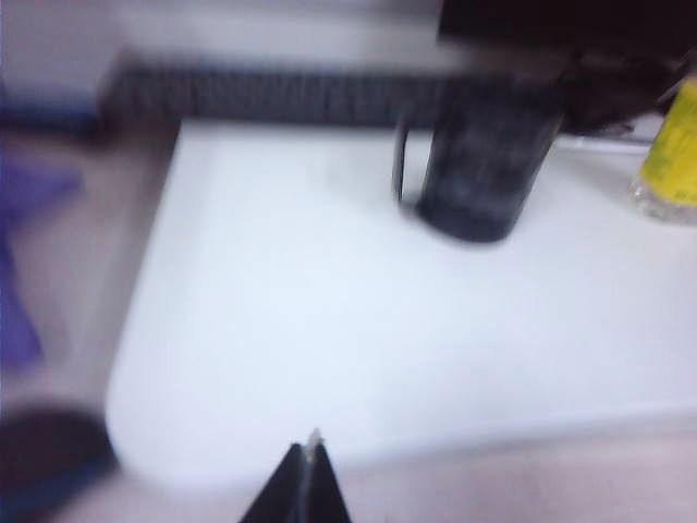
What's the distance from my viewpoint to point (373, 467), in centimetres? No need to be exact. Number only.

22

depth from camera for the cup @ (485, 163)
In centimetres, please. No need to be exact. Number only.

31

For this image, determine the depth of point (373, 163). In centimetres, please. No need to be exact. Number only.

43

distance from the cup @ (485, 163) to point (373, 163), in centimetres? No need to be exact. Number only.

14

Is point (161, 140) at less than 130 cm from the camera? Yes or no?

yes

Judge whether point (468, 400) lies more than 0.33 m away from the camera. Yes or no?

no

